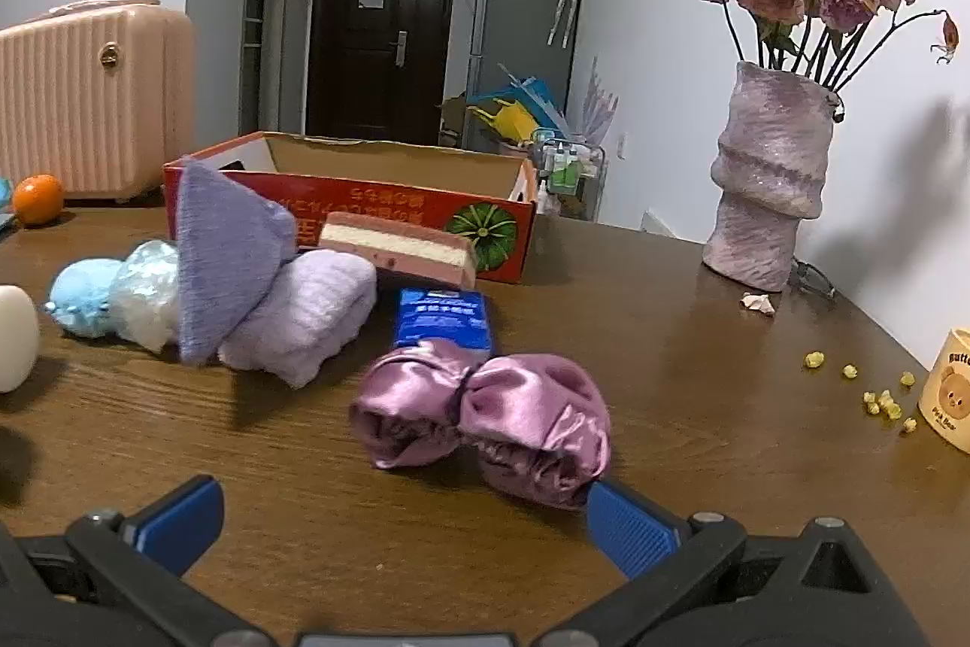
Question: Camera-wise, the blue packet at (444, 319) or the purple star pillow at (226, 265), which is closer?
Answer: purple star pillow

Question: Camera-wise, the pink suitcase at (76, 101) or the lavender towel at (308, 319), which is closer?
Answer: lavender towel

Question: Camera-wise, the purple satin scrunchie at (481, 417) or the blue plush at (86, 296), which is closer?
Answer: purple satin scrunchie

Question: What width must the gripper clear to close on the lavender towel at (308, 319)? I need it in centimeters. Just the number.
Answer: 5.3

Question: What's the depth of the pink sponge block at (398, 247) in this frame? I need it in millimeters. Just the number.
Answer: 351

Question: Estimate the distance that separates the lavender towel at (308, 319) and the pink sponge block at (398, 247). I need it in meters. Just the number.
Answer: 0.089

